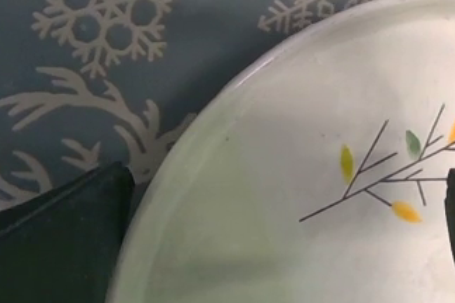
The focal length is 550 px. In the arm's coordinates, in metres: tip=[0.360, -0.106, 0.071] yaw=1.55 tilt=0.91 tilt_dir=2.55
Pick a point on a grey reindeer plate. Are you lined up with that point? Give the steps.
Grey reindeer plate: pixel (115, 24)
Going straight down, the gripper lands at: (250, 162)
Offset right in the picture ~ -0.031 m
Offset up in the picture ~ 0.040 m
Picture right, in the arm's axes = (cos(yaw), sin(yaw)) = (cos(1.55), sin(1.55)) = (0.021, 1.000)
Picture up, in the arm's axes = (-sin(yaw), cos(yaw)) = (-1.000, 0.021)
Move = offset right * picture right + offset up * picture up = -0.031 * (0.021, 1.000) + 0.040 * (-1.000, 0.021) = (-0.041, -0.030) m
Goal = tip + move = (0.360, -0.106) + (-0.041, -0.030) = (0.319, -0.136) m
Distance to move = sqrt((-0.041)**2 + (-0.030)**2) = 0.051 m
Lined up (within 0.02 m)? 0.051 >= 0.02, so no
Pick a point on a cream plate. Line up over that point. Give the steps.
Cream plate: pixel (287, 302)
Going straight down, the gripper lands at: (250, 162)
Offset right in the picture ~ 0.012 m
Offset up in the picture ~ -0.047 m
Picture right, in the arm's axes = (cos(yaw), sin(yaw)) = (cos(1.55), sin(1.55)) = (0.021, 1.000)
Picture up, in the arm's axes = (-sin(yaw), cos(yaw)) = (-1.000, 0.021)
Move = offset right * picture right + offset up * picture up = 0.012 * (0.021, 1.000) + (-0.047) * (-1.000, 0.021) = (0.047, 0.011) m
Goal = tip + move = (0.360, -0.106) + (0.047, 0.011) = (0.407, -0.095) m
Distance to move = sqrt(0.047**2 + 0.011**2) = 0.048 m
Lined up already (within 0.02 m)? 0.048 >= 0.02, so no
